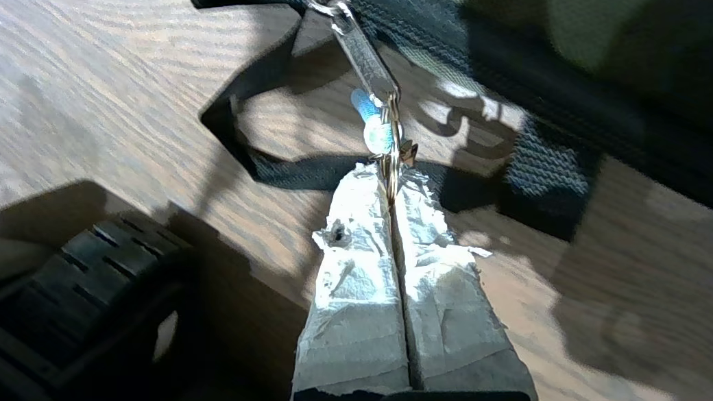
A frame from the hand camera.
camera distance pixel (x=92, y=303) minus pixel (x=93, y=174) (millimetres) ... -130
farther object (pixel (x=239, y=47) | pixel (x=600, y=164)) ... pixel (x=239, y=47)
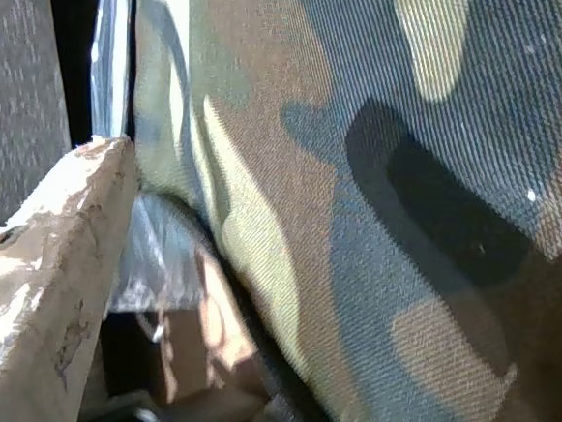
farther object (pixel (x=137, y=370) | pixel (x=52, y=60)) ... pixel (x=137, y=370)
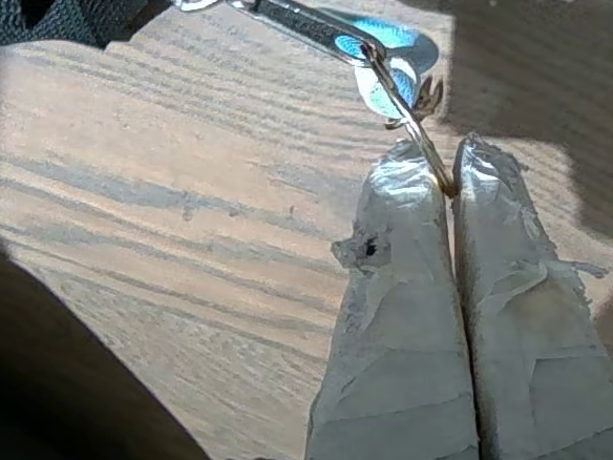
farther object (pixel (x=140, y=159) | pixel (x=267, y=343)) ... pixel (x=267, y=343)
